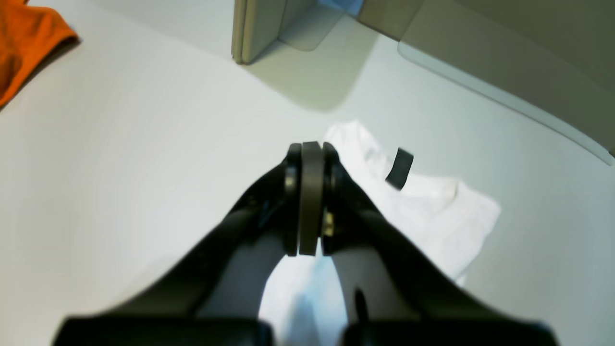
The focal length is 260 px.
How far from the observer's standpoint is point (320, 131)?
0.344 m
